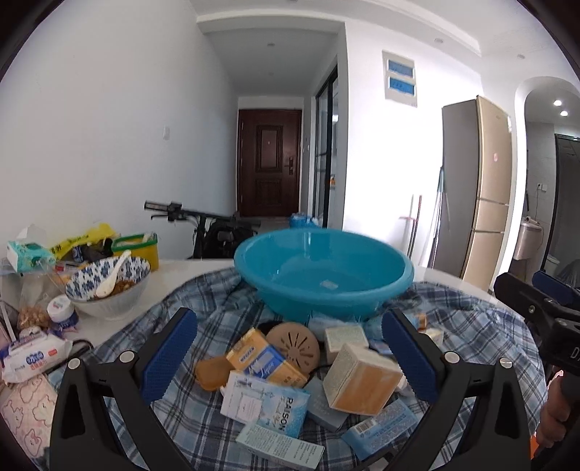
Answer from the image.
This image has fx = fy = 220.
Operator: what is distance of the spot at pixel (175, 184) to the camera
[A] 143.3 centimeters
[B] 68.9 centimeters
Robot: A
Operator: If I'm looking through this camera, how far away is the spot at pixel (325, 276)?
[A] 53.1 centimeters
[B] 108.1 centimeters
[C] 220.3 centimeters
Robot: A
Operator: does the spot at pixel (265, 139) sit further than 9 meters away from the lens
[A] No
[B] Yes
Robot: A
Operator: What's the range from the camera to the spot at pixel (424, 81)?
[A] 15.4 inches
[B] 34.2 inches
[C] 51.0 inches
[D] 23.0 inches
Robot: C
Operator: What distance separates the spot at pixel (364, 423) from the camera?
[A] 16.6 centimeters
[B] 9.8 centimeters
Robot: A
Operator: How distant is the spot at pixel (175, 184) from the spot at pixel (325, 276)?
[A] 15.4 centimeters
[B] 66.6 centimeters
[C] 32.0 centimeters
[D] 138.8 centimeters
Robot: D
